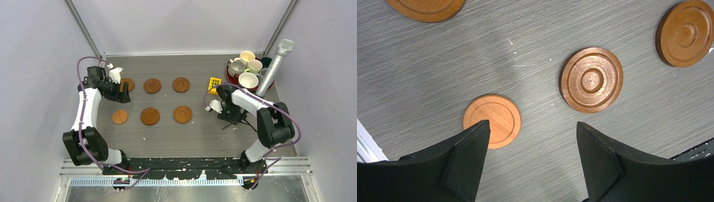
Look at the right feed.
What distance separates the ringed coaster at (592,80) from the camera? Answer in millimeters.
300
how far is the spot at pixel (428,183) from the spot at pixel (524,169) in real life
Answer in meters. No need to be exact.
0.28
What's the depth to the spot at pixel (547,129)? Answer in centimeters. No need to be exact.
32
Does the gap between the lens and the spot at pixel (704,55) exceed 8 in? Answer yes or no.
Yes.
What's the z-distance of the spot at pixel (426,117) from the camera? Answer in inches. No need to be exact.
11
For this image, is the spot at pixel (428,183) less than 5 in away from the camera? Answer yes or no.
Yes.
